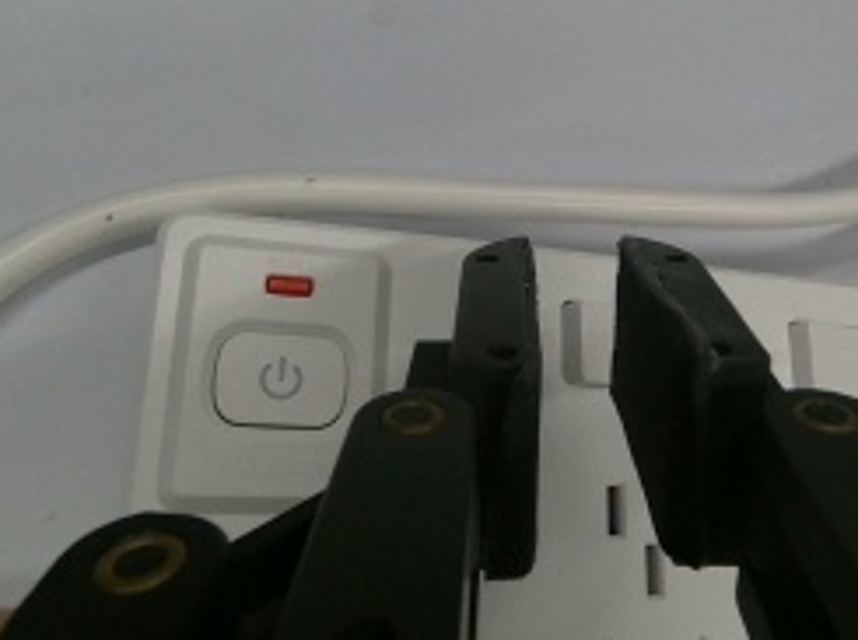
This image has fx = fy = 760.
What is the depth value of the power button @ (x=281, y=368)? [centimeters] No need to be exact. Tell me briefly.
From where the picture was taken, the power button @ (x=281, y=368) is about 11 centimeters away.
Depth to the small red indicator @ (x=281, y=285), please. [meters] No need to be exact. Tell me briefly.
The small red indicator @ (x=281, y=285) lies at roughly 0.11 meters from the camera.
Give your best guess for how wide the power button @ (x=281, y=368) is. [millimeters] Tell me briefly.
The power button @ (x=281, y=368) is roughly 18 millimeters across.
